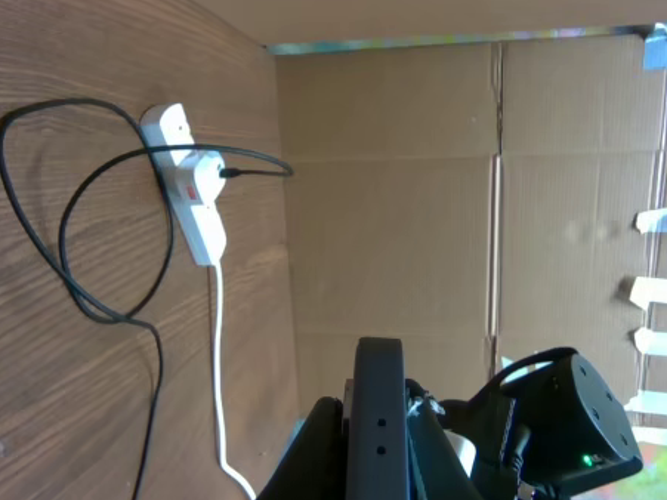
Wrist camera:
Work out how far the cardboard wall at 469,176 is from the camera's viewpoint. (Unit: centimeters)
Approximately 96.7 centimeters
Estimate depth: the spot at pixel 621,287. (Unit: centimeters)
Approximately 95.4 centimeters
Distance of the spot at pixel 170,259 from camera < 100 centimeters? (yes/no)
Yes
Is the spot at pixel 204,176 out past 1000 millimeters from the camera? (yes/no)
No
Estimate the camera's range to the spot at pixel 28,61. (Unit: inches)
Approximately 14.7 inches
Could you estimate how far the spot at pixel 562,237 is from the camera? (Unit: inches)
Approximately 37.6 inches
